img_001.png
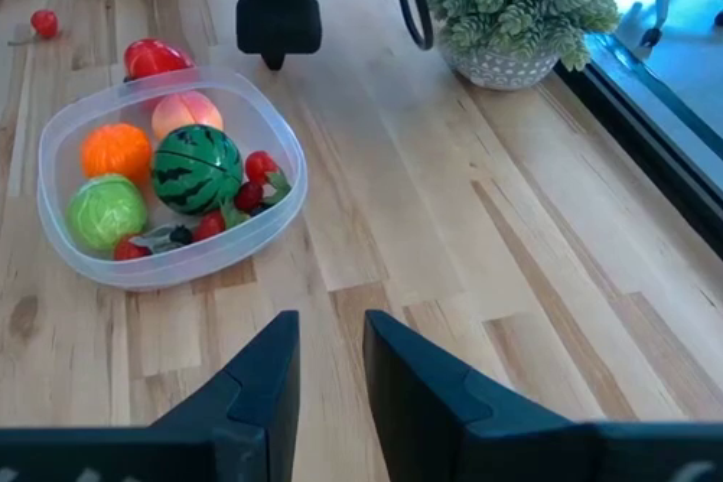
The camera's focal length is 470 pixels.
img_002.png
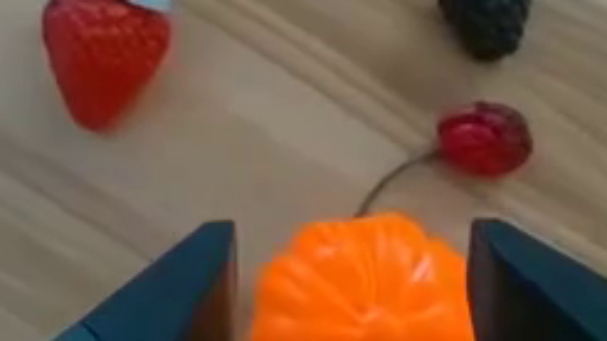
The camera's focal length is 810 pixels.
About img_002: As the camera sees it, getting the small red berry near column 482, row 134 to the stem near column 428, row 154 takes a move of 1.0 cm to the left, 0.5 cm down and 1.4 cm forward.
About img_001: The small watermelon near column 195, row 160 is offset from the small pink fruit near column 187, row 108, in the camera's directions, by 1.5 cm to the right, 4.5 cm down and 4.2 cm back.
